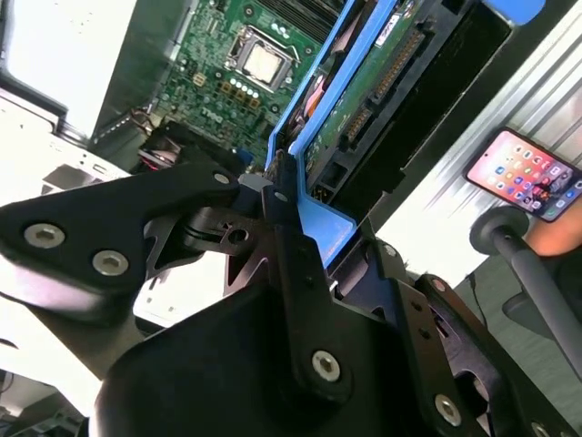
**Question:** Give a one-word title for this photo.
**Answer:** Hardware

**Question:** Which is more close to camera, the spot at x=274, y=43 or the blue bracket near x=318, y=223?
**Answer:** the blue bracket near x=318, y=223

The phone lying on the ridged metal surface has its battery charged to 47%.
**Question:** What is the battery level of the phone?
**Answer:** The phone's battery is at 47%.

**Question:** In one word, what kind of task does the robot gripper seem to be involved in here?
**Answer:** Assembly

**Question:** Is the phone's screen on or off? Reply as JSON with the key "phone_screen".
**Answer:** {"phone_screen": "on"}

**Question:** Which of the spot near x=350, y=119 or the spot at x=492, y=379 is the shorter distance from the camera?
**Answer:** the spot at x=492, y=379

